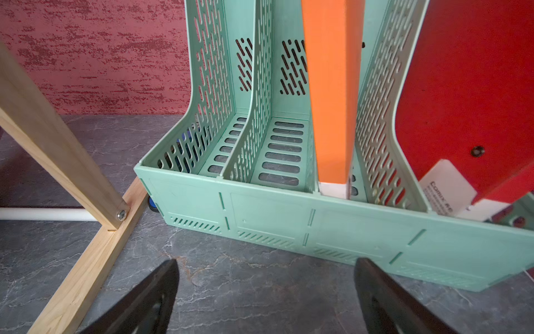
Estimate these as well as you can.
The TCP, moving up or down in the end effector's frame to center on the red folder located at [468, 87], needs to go 7.2cm up.
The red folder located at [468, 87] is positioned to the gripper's right.
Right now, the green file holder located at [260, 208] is 7.2cm from the gripper tips.
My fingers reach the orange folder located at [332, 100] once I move 3.7cm to the right, 7.1cm up and 4.6cm forward.
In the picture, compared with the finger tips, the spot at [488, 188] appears higher.
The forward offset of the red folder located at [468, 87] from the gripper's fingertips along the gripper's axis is 9.8cm.
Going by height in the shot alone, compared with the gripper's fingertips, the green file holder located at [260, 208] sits higher.
